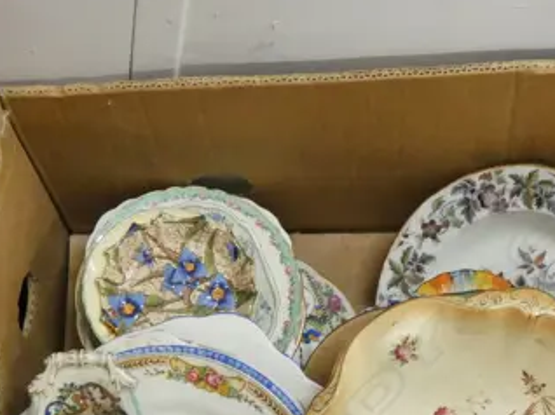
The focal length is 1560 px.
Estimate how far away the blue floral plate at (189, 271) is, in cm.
121.0
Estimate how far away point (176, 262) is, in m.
1.190
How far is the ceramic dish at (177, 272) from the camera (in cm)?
121.0
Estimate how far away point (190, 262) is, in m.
1.190
